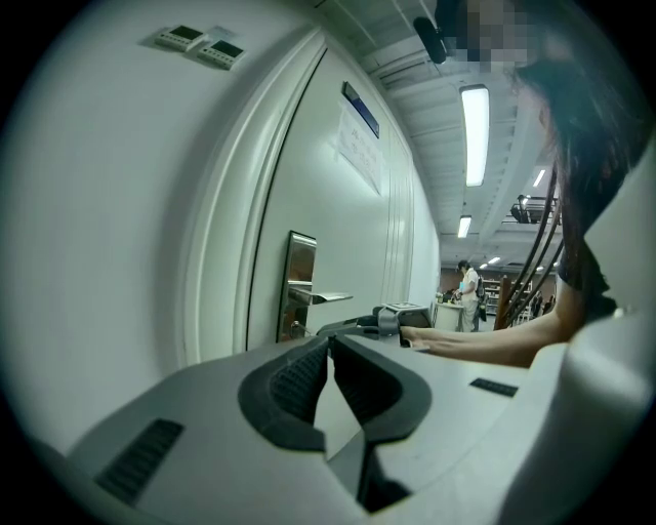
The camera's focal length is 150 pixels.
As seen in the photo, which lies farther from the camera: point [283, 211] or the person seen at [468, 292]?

the person seen at [468, 292]

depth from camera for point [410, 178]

around 100.5 centimetres

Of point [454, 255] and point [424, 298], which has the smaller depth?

point [424, 298]

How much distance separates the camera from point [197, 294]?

around 17.0 centimetres

